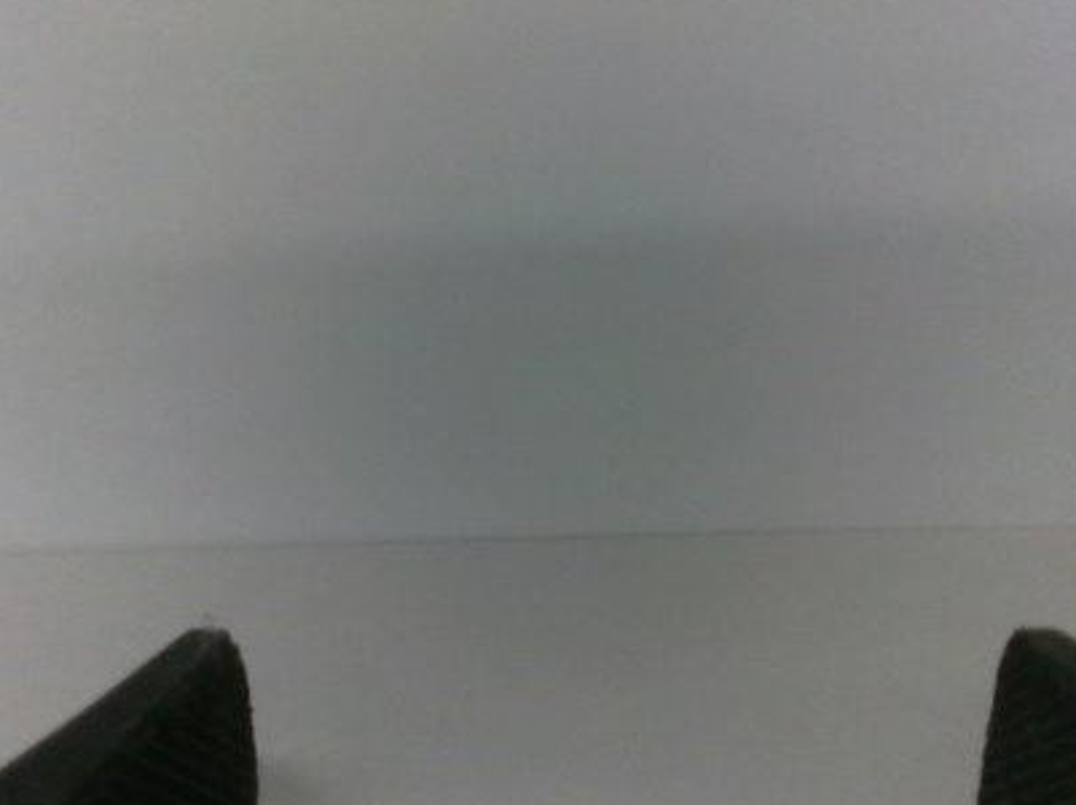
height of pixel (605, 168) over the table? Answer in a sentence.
It's 7.7 inches up.
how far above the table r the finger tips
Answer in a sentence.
I'd estimate 11.7 inches.
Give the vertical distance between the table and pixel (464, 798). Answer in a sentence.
Its height is 0.0 inches.
